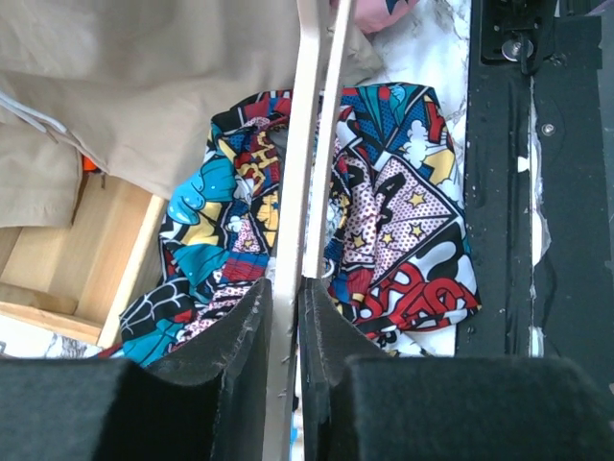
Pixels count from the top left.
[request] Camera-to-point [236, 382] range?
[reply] 67mm
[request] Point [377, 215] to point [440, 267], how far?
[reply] 76mm
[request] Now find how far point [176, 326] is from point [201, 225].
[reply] 100mm
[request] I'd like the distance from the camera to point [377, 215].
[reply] 394mm
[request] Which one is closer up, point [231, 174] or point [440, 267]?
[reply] point [440, 267]
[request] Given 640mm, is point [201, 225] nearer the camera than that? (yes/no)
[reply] yes
